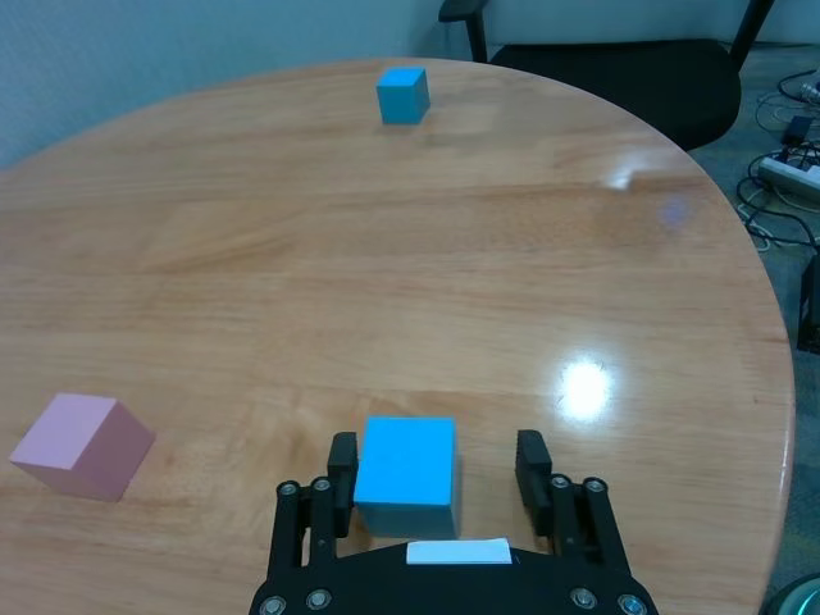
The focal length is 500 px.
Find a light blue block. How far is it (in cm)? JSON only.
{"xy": [406, 475], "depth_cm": 15.3}
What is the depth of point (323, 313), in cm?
25.7
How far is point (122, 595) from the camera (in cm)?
17.5
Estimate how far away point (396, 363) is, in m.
0.227
